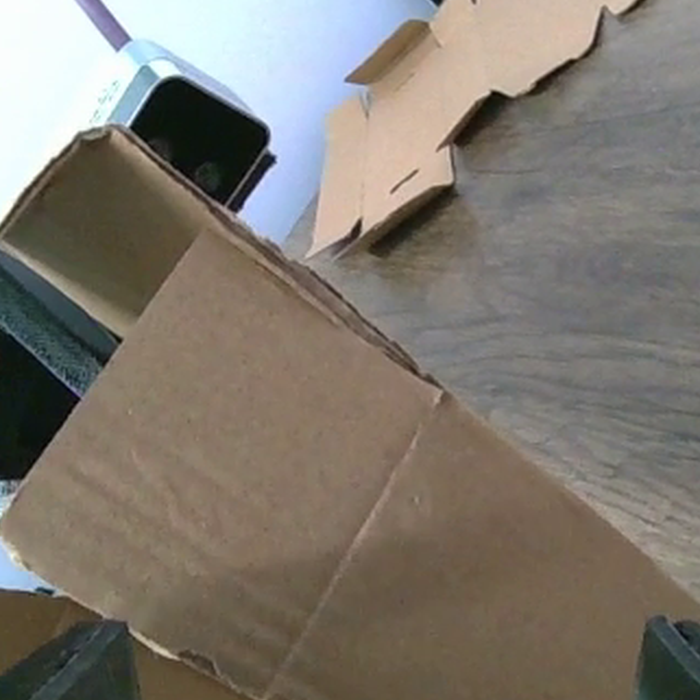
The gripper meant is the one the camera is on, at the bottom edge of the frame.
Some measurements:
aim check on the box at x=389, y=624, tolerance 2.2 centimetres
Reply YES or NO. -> YES
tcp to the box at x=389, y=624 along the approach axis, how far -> The approach depth from the fingertips to the box at x=389, y=624 is about 18 millimetres.
